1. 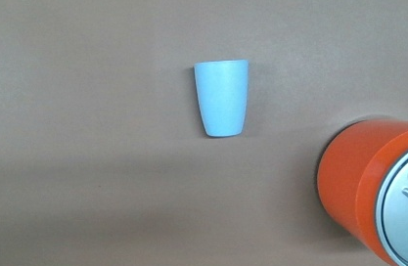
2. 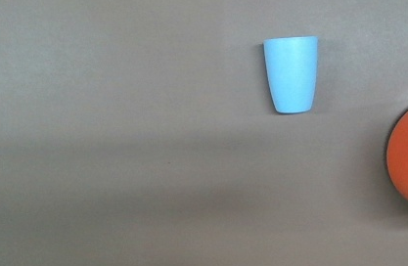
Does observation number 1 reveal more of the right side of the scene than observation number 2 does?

Yes

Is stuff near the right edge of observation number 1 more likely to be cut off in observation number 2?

Yes

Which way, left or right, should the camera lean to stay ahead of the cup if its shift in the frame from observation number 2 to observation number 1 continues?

Left

